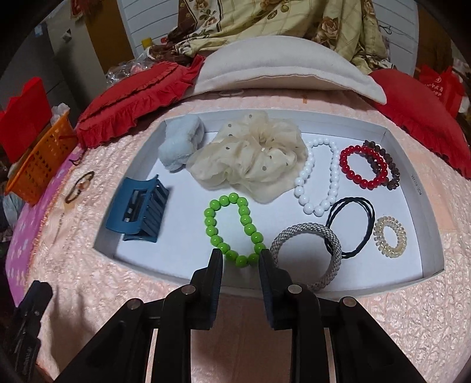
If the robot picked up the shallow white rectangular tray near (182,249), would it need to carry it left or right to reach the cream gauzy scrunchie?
right
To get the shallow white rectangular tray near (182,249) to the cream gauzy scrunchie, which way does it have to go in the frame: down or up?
up
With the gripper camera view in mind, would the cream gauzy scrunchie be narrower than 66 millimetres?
no
